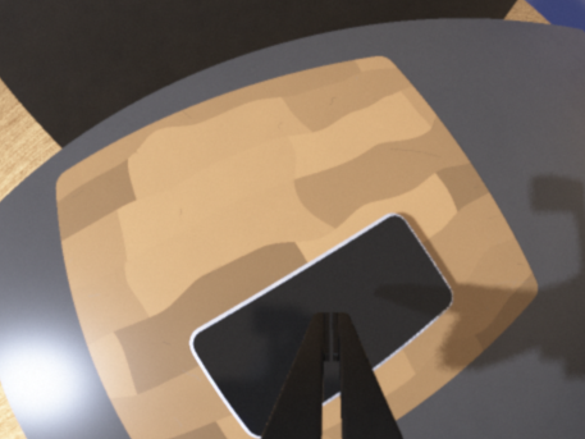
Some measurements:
What's the depth of the phone at [341, 279] in this frame? Roughly is fine. Tell me briefly. -> About 153 millimeters from the camera.
Guess how far the spot at pixel [160, 47] is from the lens. Roughly is fine. Tell me briefly. -> Somewhere near 424 millimeters.
Let me know the depth of the spot at pixel [408, 126]. Roughly is fine. Tell me briefly. -> Estimated at 202 millimeters.
How far back from the lens is the spot at pixel [113, 182]? Roughly is fine. Tell me briefly. -> The camera is 174 millimeters from the spot at pixel [113, 182].
